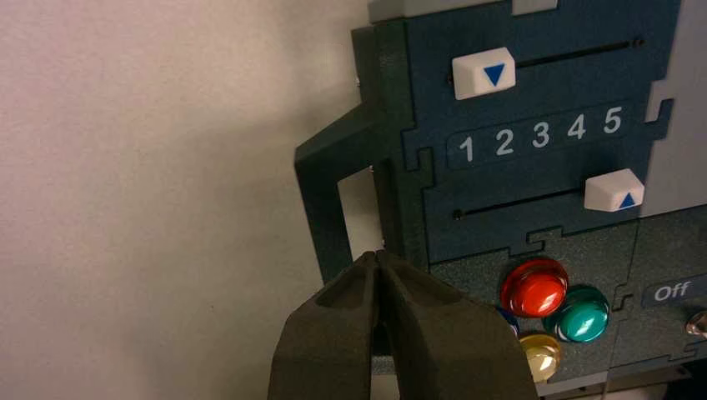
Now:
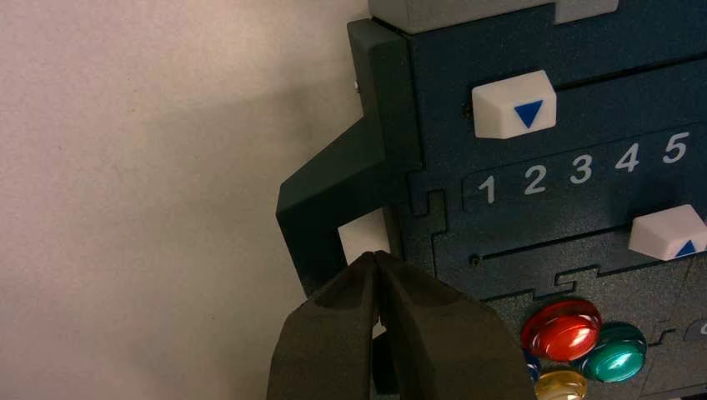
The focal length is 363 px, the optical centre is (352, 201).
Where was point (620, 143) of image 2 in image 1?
[570, 114]
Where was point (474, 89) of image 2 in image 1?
[454, 59]
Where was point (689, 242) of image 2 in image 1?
[629, 194]
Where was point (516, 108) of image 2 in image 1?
[485, 69]
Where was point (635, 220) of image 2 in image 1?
[587, 181]
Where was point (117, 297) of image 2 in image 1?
[123, 281]
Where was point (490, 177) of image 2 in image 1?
[469, 138]
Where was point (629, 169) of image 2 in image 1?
[579, 137]
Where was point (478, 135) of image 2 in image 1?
[457, 97]
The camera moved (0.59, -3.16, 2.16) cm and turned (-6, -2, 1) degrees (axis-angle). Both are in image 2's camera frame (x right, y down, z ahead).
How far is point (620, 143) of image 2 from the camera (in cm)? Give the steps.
In image 1: (570, 114)
Lens distortion: small
Corrected for the turn = (570, 114) rotated by (6, 2, -1) degrees = (593, 66)
Parallax in y = 66 − 143 = -77 px
Pixels from centre = 66 − 201 = -135 px
Depth = (focal length × move down − pixels from centre × move ahead) / parallax = (363 × (-3.16) − (-135) × 2.16) / (-77) = (-1147.08 − (-291.6)) / (-77) = -855.48 / (-77) = 11.1 cm
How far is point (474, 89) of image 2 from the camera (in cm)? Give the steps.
In image 1: (454, 59)
Lens distortion: small
Corrected for the turn = (454, 59) rotated by (6, 2, -1) degrees = (470, 9)
Parallax in y = 9 − 89 = -80 px
Pixels from centre = 9 − 201 = -192 px
Depth = (focal length × move down − pixels from centre × move ahead) / parallax = (363 × (-3.16) − (-192) × 2.16) / (-80) = (-1147.08 − (-414.72)) / (-80) = -732.36 / (-80) = 9.2 cm
